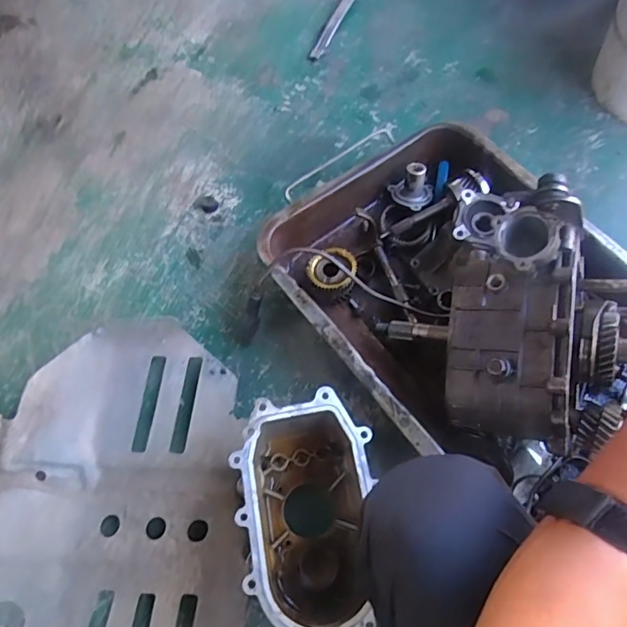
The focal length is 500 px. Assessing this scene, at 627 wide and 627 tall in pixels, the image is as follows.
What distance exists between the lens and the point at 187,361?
2.626ft

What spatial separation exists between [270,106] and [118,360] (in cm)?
60.7

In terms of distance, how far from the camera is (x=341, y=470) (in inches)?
27.58

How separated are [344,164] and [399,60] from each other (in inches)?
12.90

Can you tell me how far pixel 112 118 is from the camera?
107.6 centimetres

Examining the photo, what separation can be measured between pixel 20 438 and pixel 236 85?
0.80 metres

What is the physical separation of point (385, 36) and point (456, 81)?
21.2 centimetres

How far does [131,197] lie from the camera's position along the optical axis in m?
0.99

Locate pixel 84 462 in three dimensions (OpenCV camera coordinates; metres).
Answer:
(-0.328, 0.216, 0.753)

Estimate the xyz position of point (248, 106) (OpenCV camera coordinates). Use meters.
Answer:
(-0.131, -0.434, 1.073)

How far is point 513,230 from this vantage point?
0.64m

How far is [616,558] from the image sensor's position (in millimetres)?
231

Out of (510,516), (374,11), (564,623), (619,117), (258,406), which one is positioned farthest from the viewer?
(374,11)

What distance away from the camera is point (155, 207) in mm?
976

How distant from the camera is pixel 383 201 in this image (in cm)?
91.8

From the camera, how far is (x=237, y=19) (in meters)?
1.18

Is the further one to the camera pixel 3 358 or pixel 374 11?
pixel 374 11

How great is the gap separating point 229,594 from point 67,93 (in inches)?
40.43

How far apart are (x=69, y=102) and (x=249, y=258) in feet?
1.81

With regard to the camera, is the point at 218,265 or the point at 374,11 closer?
the point at 218,265

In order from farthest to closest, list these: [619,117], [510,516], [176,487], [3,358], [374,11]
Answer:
[374,11], [619,117], [3,358], [176,487], [510,516]

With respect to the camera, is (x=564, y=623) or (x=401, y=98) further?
(x=401, y=98)

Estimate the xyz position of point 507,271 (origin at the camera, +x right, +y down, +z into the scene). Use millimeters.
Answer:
(257, -55, 636)
